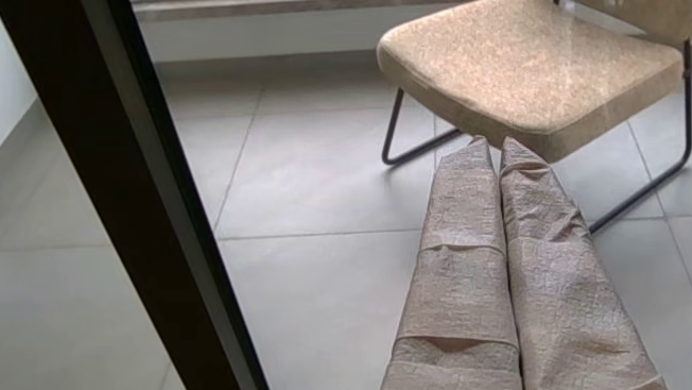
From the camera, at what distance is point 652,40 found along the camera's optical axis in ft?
4.959

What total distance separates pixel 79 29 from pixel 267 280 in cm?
102.7

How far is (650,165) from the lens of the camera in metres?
1.691

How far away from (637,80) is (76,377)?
1331 millimetres

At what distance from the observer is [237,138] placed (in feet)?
6.777

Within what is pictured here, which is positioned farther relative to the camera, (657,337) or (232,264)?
(232,264)

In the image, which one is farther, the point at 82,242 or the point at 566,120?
the point at 82,242

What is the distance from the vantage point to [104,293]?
1.711 metres

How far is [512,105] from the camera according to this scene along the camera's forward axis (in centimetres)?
137.7

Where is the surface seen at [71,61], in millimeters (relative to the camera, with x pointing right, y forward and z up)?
(-261, 714, 128)

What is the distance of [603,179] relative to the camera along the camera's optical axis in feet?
5.558

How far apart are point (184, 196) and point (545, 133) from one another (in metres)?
0.722

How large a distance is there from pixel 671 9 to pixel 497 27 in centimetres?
39.7

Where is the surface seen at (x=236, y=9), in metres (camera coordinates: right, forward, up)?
(-0.324, 2.195, 0.563)

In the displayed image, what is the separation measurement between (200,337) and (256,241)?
790 millimetres

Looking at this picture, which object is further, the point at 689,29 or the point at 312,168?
the point at 312,168

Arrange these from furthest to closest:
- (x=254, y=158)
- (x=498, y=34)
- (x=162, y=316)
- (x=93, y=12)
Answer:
1. (x=254, y=158)
2. (x=498, y=34)
3. (x=162, y=316)
4. (x=93, y=12)

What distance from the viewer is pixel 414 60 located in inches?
62.19

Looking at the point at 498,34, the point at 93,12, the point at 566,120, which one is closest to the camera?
the point at 93,12

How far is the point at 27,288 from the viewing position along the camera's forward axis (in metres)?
1.765

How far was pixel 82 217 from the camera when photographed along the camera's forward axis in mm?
1885

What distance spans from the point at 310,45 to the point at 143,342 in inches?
42.48

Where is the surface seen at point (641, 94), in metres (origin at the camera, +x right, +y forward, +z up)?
(0.611, 1.375, 0.207)
